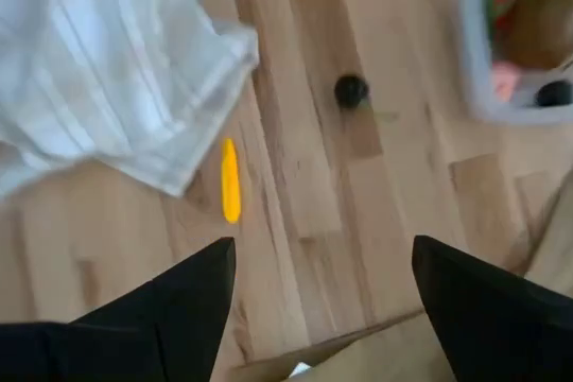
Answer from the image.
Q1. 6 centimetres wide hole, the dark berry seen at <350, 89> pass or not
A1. Yep

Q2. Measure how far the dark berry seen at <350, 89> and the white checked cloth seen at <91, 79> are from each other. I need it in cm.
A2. 18.7 centimetres

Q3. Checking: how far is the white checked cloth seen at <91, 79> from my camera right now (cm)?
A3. 24.5 centimetres

